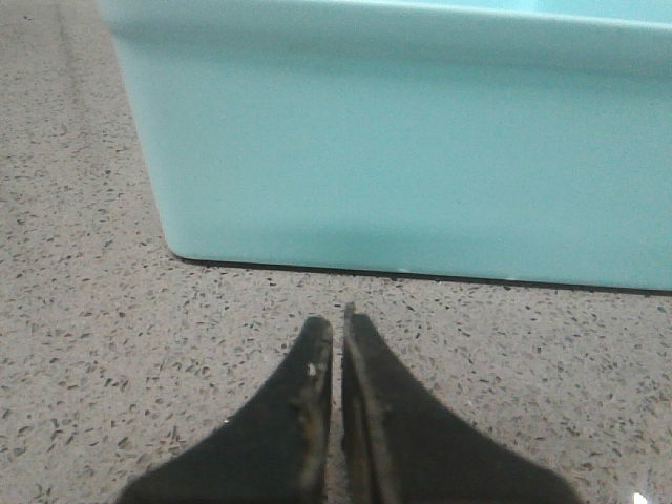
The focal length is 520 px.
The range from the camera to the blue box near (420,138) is 6.4 inches.
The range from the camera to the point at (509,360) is 7.0 inches.
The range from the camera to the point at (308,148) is 6.5 inches.
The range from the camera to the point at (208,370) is 6.5 inches.
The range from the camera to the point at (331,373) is 3.3 inches.
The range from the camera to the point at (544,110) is 6.2 inches.
